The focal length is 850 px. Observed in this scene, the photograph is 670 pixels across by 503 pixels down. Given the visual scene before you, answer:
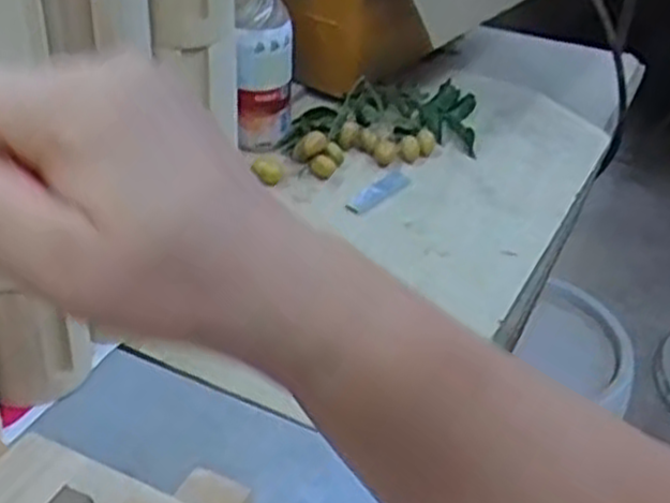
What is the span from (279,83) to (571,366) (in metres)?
0.588

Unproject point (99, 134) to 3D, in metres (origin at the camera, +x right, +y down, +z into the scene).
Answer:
(-0.055, -0.027, 0.197)

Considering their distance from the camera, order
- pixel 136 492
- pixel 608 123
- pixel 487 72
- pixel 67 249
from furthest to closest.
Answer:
pixel 487 72 → pixel 608 123 → pixel 136 492 → pixel 67 249

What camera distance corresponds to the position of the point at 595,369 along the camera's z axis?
1.135 metres

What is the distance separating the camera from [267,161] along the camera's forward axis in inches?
31.44

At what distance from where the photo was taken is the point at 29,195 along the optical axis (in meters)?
0.195

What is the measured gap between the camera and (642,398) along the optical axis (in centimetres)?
155.6

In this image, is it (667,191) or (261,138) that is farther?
(667,191)

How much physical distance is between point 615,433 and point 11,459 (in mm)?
333

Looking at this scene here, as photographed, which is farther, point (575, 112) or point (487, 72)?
point (487, 72)

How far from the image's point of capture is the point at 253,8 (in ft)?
2.536

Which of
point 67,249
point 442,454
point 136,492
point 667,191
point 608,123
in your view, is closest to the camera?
point 67,249

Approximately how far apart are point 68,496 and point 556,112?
0.710m

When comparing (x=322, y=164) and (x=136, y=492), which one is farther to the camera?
(x=322, y=164)

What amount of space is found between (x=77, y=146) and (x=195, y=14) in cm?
38.3

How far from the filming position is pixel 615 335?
113.7 centimetres

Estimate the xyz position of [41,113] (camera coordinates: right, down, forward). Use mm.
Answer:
(-69, -32, 198)

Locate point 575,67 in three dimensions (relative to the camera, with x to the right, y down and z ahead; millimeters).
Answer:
(272, -209, 968)

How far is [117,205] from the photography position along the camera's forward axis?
0.196 metres

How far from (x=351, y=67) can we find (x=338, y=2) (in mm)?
72

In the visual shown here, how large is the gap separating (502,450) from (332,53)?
68.7 centimetres

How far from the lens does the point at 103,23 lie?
19.00 inches

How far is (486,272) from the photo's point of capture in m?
0.714
